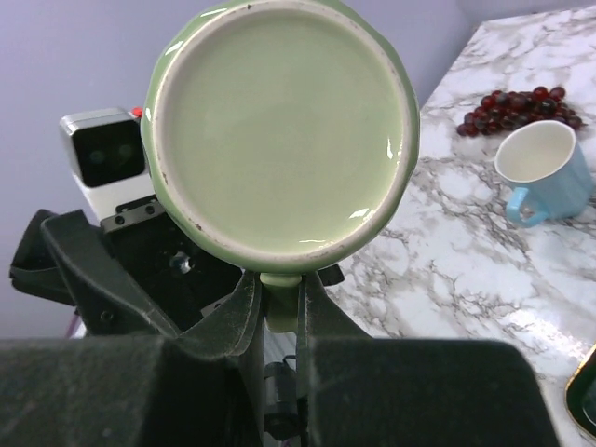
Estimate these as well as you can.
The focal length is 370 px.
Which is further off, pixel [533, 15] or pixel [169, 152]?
Looking at pixel [533, 15] and pixel [169, 152], the one further back is pixel [533, 15].
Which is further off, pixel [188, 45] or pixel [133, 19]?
Looking at pixel [188, 45] and pixel [133, 19], the one further back is pixel [133, 19].
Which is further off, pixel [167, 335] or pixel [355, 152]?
Looking at pixel [167, 335] and pixel [355, 152], the one further back is pixel [167, 335].
